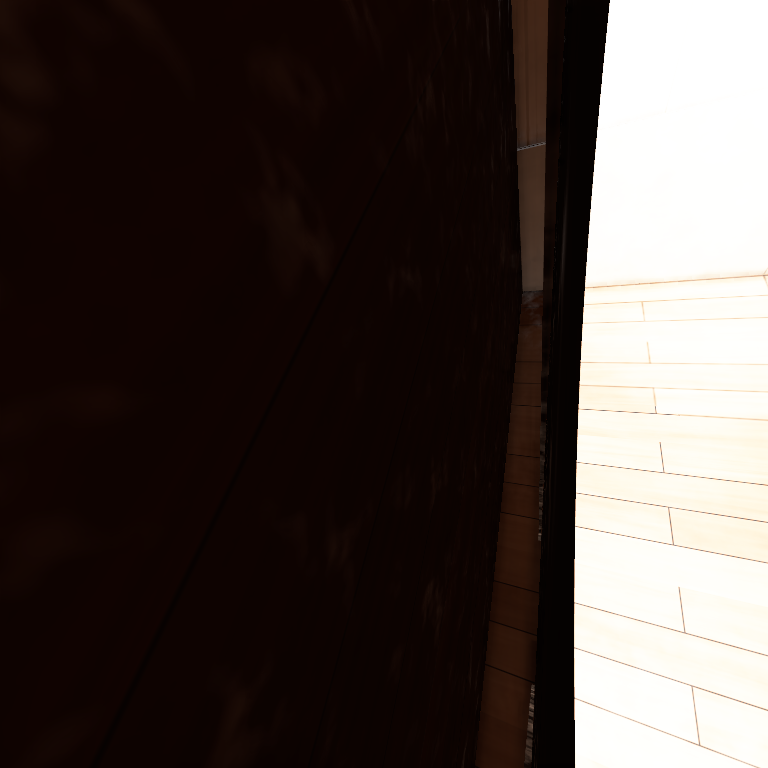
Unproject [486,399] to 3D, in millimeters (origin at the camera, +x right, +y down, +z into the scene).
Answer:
(204, 31, 685)

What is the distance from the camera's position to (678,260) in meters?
1.154

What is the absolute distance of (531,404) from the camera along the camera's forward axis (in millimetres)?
1147

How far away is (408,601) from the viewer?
1.047ft

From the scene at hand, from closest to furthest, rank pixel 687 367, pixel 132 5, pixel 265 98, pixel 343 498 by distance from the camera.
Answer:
pixel 132 5, pixel 265 98, pixel 343 498, pixel 687 367

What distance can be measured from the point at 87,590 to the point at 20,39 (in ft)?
0.435

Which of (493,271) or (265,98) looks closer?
(265,98)

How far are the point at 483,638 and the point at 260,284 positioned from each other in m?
0.933

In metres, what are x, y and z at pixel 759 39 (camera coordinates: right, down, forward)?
(0.800, -0.734, 0.732)

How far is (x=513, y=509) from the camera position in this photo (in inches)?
38.99

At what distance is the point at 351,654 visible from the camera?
0.224m

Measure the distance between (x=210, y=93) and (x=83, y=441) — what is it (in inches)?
4.72

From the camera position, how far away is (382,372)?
0.819 feet

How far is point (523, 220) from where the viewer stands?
1180mm

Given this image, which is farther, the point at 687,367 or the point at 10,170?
the point at 687,367

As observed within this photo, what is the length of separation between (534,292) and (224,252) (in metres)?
1.485

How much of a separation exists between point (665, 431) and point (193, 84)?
48.43 inches

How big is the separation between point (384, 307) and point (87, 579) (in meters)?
0.206

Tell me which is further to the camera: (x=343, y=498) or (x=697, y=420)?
(x=697, y=420)

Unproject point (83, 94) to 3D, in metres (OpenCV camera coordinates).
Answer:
(-0.076, -0.073, 0.087)

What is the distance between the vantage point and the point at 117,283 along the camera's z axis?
0.312ft

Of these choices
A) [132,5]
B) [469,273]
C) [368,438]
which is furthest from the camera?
[469,273]

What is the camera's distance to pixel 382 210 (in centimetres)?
23.9
